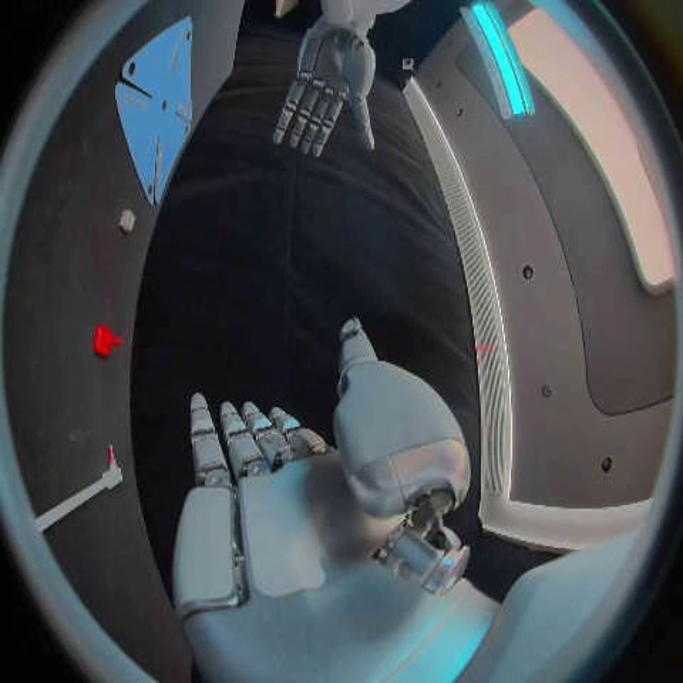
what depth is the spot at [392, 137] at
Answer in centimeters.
~111.7 centimeters
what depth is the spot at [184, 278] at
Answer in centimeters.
~52.9 centimeters
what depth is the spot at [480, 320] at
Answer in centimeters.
~108.4 centimeters
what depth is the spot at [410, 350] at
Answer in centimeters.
~86.3 centimeters
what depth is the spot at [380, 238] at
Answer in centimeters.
~88.1 centimeters
